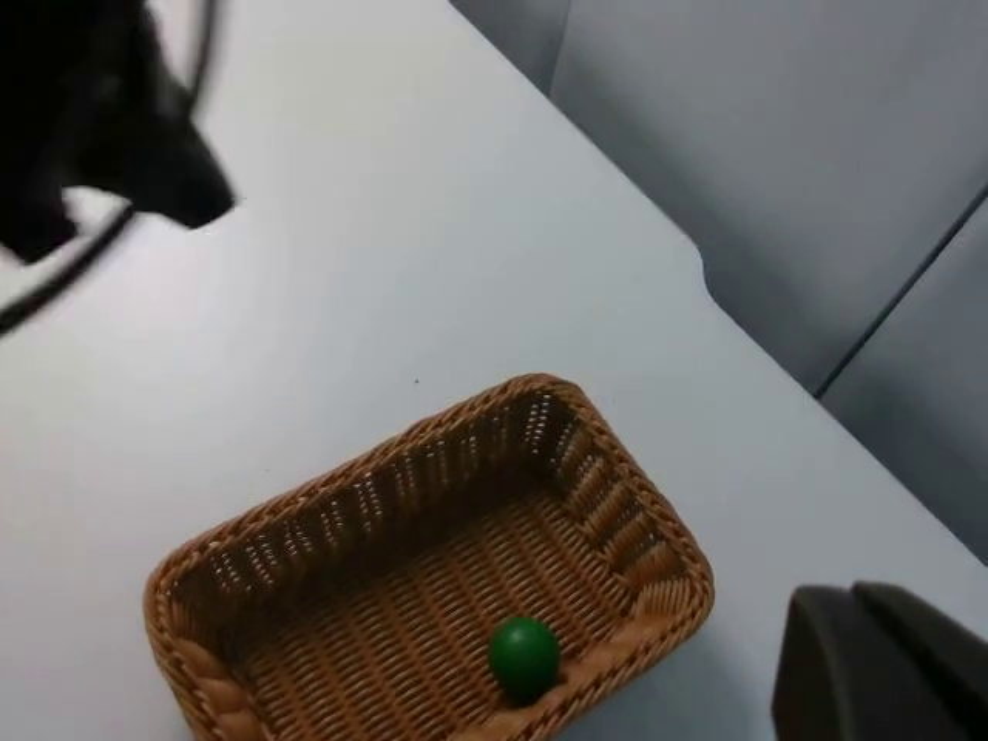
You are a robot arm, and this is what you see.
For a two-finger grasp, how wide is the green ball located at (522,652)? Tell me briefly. I'd estimate 0.043 m.
